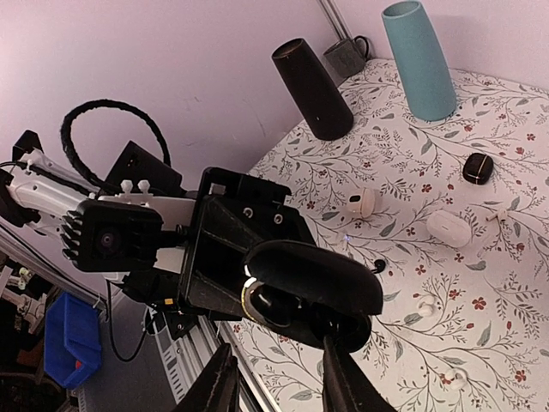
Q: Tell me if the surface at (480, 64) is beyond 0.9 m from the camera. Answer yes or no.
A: no
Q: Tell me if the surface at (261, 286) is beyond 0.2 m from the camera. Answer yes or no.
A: no
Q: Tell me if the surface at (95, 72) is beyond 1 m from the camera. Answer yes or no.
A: no
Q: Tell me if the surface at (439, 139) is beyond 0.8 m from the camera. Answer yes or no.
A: no
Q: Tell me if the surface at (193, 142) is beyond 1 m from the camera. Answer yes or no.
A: no
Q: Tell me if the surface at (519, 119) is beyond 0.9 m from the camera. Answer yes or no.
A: no
